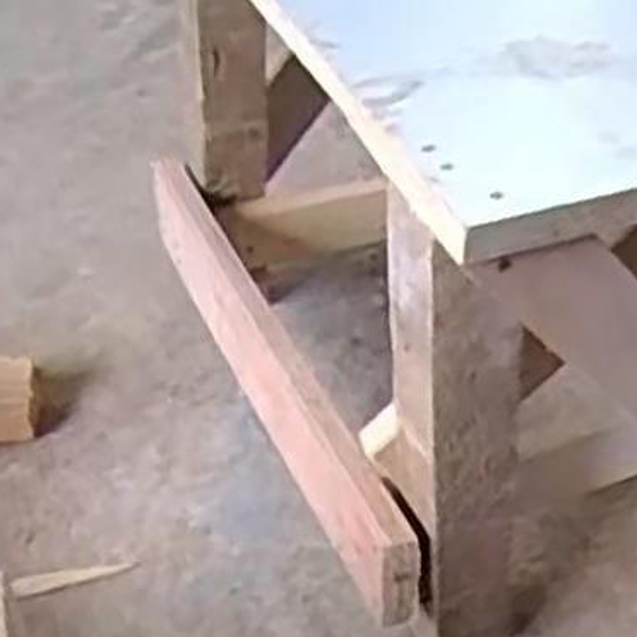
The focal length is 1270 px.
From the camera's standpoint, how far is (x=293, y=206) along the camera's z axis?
0.837 metres

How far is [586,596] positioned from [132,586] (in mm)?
243

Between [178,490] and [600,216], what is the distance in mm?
356

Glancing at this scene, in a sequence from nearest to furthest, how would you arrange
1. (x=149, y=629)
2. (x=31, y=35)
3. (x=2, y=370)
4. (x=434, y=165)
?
(x=434, y=165) < (x=149, y=629) < (x=2, y=370) < (x=31, y=35)

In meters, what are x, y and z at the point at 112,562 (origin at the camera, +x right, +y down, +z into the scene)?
(-0.114, 0.135, 0.697)

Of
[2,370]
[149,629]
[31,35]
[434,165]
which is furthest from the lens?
[31,35]

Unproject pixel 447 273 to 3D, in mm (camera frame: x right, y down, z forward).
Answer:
(49, -17, 481)

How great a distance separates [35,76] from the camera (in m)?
1.142

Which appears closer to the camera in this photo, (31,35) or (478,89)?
(478,89)

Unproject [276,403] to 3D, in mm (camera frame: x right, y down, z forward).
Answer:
(-22, 44, 662)

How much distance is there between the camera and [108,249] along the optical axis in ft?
3.143

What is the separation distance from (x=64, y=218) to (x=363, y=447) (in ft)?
1.558

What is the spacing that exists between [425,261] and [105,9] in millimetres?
805

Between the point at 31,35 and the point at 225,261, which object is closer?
the point at 225,261

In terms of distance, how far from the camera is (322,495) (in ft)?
2.012

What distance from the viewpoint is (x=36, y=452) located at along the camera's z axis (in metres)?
0.763

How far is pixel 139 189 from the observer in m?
1.016

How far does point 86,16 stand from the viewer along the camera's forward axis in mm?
1203

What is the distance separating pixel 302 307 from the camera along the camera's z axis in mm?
871

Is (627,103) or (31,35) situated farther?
(31,35)

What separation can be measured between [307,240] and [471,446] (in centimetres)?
32.9

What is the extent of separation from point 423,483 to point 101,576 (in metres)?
0.220

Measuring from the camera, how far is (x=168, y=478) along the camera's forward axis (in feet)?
2.446
